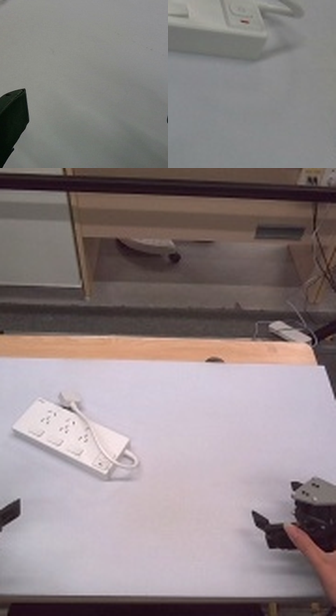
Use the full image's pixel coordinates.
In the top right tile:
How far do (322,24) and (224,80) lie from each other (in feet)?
0.468

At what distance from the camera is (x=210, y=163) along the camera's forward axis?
206 mm

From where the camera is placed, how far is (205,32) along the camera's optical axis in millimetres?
252

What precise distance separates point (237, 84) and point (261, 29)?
4.6 cm

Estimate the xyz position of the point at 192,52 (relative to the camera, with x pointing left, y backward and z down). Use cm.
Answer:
(4.5, -26.2, -2.4)

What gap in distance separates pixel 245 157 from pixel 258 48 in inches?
3.65

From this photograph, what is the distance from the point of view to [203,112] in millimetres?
229

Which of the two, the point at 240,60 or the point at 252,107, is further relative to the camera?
the point at 240,60

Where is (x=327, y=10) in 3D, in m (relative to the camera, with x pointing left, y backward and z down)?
(-0.072, -0.383, -0.075)

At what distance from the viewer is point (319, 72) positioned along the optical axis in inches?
12.02

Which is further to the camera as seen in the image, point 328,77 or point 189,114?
point 328,77

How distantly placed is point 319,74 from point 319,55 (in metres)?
0.026

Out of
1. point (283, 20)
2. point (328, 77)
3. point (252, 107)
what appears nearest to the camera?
point (252, 107)

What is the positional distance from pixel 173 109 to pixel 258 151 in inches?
2.31

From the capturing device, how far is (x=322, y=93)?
0.288 metres

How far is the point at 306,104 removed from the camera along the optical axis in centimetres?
27.3

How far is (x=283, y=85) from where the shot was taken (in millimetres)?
279

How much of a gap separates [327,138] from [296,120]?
2.2cm

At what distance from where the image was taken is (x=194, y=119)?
0.731 ft

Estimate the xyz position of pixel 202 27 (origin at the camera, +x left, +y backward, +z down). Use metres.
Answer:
(0.035, -0.250, -0.040)

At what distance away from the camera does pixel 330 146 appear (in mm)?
253

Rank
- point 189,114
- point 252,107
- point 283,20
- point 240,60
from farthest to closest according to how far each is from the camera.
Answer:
point 283,20, point 240,60, point 252,107, point 189,114
